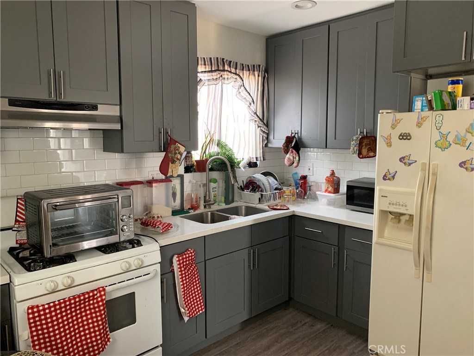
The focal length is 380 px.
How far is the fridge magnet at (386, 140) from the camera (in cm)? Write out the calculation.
Opposite edges: (389, 133), (389, 148)
Physical size ≈ 8.8 cm
Size in pixels = 148 - 133 = 15 px
Depth = focal length × physical size / size in pixels = 380 × 8.8 / 15 = 222.9 cm
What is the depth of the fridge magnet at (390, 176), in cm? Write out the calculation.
Opposite edges: (382, 175), (395, 178)
Physical size ≈ 7.5 cm
Size in pixels = √((395 - 382)² + (178 - 175)²) = 13 px
Depth = focal length × physical size / size in pixels = 380 × 7.5 / 13 = 219.2 cm
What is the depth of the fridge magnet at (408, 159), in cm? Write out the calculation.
Opposite edges: (401, 156), (410, 166)
Physical size ≈ 7.6 cm
Size in pixels = √((410 - 401)² + (166 - 156)²) = 13 px
Depth = focal length × physical size / size in pixels = 380 × 7.6 / 13 = 222.2 cm
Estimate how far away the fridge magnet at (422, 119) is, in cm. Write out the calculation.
Opposite edges: (423, 112), (417, 128)
Physical size ≈ 9.2 cm
Size in pixels = √((423 - 417)² + (128 - 112)²) = 17 px
Depth = focal length × physical size / size in pixels = 380 × 9.2 / 17 = 205.6 cm
